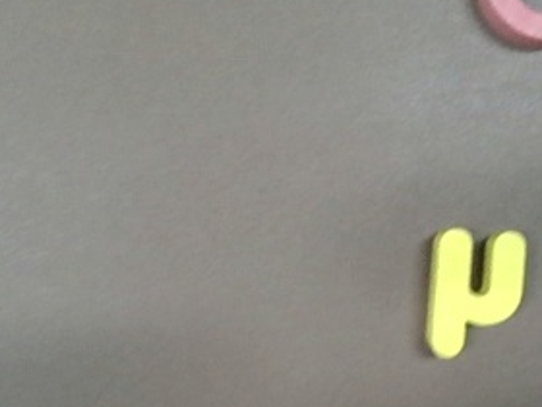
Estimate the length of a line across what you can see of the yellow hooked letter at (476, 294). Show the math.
True size ≈ 2.4 cm
Edges: (430, 291), (519, 297)
Apparent size = sqrt((519 - 430)^2 + (297 - 291)^2) = 89 px
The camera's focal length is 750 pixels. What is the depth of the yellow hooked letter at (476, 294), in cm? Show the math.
Distance = focal length * true size / apparent size = 750 * 2.4 / 89 = 20.2 cm
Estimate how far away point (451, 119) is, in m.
0.20
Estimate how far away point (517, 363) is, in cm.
20.8
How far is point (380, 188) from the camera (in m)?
0.20
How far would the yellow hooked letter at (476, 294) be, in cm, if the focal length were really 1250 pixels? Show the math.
Distance = focal length * true size / apparent size = 1250 * 2.4 / 89 = 33.7 cm
